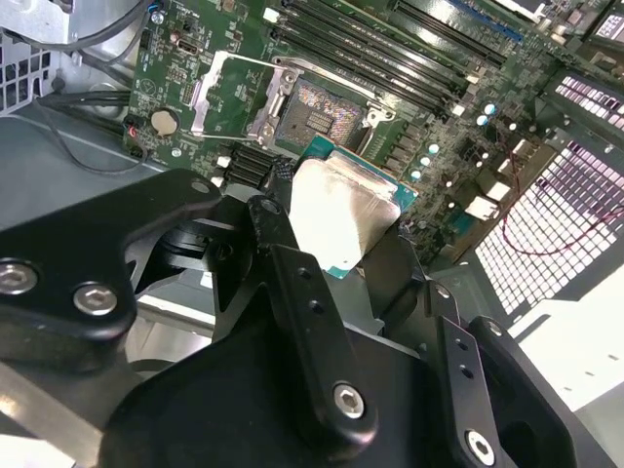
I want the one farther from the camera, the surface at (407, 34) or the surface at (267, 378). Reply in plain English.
Of the two, the surface at (407, 34) and the surface at (267, 378), the farther is the surface at (407, 34).
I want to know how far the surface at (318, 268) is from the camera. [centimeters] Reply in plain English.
The depth of the surface at (318, 268) is 9 cm.
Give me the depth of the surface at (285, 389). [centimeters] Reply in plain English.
The distance between the lens and the surface at (285, 389) is 7 cm.
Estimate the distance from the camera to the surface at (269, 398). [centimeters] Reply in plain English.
Measured from the camera, the surface at (269, 398) is 6 cm away.
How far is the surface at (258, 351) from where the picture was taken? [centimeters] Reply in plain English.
The image puts the surface at (258, 351) at a depth of 7 cm.
